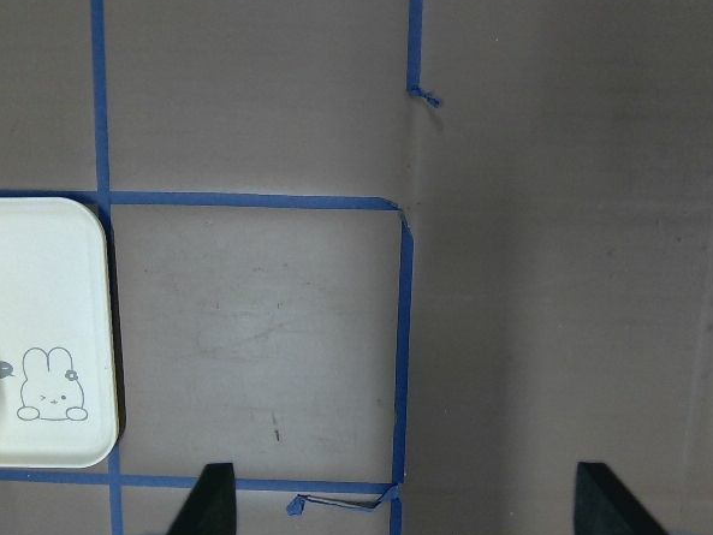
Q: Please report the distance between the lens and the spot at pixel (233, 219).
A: About 17.5 inches.
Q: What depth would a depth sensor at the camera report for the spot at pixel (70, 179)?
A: About 17.5 inches.
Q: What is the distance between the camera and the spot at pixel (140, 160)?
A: About 17.4 inches.
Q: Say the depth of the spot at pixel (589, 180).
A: About 16.9 inches.
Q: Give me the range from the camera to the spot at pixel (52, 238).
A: About 17.7 inches.
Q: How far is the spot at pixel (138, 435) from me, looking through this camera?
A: About 18.6 inches.
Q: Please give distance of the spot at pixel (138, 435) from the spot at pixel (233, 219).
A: About 8.0 inches.
